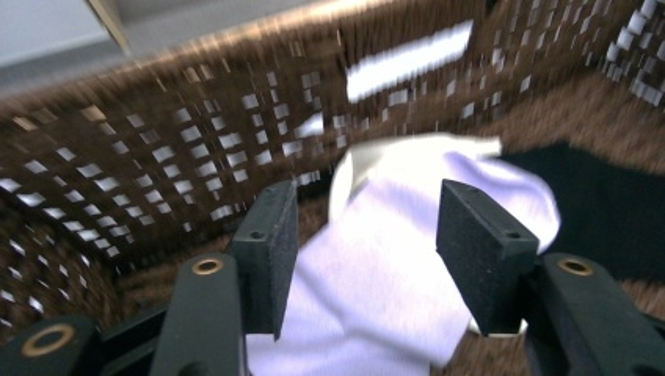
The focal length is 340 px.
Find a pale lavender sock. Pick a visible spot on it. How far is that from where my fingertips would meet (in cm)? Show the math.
Where the fingertips would meet: pixel (363, 207), depth ≈ 11.2 cm
Pale lavender sock: pixel (377, 289), depth ≈ 15.8 cm
Ahead = object depth − fingertip depth = 15.8 − 11.2 = 4.6 cm
Right of the fingertips ≈ 1.1 cm
Down from the fingertips ≈ 4.1 cm
Total distance = √(ahead² + right² + down²) = √(4.6² + 1.1² + 4.1²) = 6.3 cm
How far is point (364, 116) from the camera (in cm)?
18.5
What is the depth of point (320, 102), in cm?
16.2
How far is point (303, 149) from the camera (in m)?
0.18
